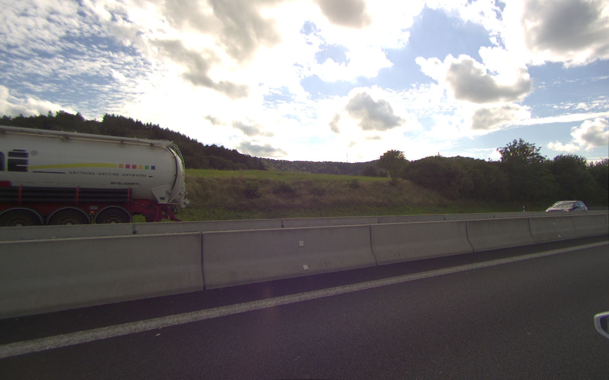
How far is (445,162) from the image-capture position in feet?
147

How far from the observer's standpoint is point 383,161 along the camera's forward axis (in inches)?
1567

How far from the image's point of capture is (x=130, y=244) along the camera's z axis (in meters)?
4.36

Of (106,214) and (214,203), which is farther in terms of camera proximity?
(214,203)

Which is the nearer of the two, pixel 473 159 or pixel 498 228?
pixel 498 228

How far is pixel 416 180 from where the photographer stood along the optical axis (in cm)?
4410

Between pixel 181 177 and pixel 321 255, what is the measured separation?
893 centimetres

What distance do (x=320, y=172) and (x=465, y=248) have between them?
3342 centimetres

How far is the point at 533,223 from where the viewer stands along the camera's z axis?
10670mm

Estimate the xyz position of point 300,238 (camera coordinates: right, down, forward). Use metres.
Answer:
(-0.12, 0.83, 5.80)

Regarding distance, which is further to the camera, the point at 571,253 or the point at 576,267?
the point at 571,253

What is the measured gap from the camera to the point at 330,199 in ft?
99.7

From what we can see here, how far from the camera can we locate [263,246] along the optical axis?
17.7ft

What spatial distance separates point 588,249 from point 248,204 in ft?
68.5

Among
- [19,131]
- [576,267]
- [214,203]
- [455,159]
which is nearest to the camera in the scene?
[576,267]

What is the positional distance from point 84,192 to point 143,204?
2019 millimetres

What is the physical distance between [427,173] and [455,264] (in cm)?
3820

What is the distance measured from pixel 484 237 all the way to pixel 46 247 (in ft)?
32.0

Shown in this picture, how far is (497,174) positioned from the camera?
154 feet

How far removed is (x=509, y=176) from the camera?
4963 cm

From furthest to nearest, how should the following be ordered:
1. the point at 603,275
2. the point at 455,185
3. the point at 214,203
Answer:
the point at 455,185, the point at 214,203, the point at 603,275

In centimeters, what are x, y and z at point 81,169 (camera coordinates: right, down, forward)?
(-806, -77, 1118)

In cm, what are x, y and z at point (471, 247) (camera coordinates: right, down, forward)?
(441, 142, 837)
